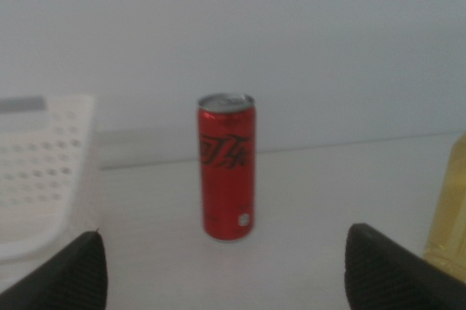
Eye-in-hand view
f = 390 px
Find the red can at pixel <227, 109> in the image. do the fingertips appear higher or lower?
lower
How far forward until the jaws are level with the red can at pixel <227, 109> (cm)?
~24.2 cm
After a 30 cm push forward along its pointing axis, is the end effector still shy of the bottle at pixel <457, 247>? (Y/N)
N
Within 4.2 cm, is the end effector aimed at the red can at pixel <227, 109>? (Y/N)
Y
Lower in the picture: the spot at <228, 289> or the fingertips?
the spot at <228, 289>
